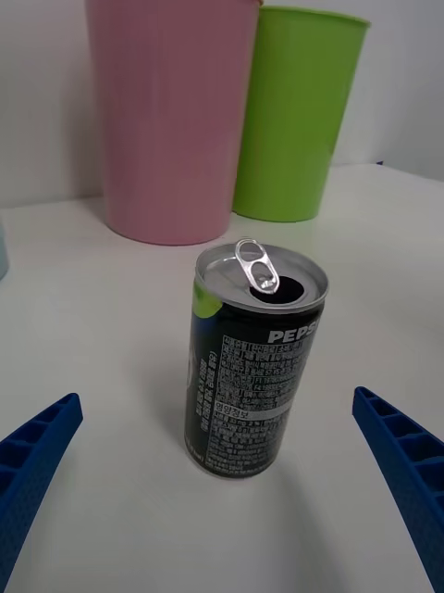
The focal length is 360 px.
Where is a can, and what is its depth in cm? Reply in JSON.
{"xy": [252, 366], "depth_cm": 13.7}
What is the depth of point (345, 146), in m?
0.75
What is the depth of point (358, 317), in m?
0.30
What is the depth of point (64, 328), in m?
0.26
